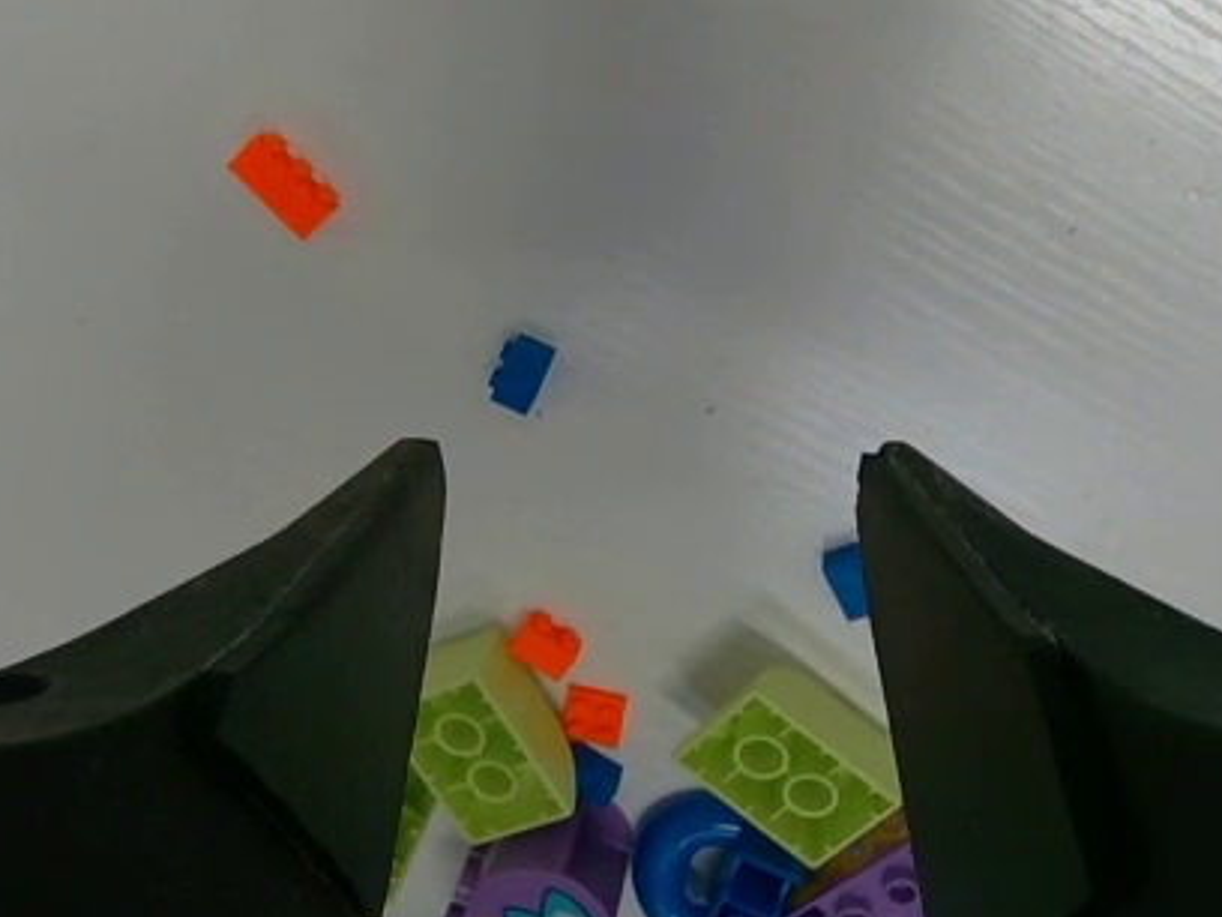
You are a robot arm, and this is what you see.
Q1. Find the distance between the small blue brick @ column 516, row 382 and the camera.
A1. 274 millimetres

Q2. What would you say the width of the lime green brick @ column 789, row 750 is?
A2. 48 millimetres

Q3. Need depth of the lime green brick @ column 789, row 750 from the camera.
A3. 284 millimetres

